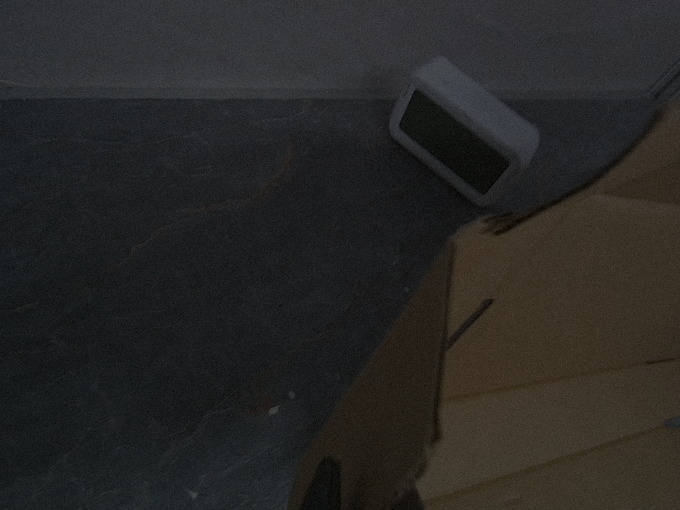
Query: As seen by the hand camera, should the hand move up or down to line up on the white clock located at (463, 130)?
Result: up
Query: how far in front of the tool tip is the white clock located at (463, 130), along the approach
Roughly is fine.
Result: around 30cm
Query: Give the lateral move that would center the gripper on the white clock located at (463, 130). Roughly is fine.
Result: right: 10cm
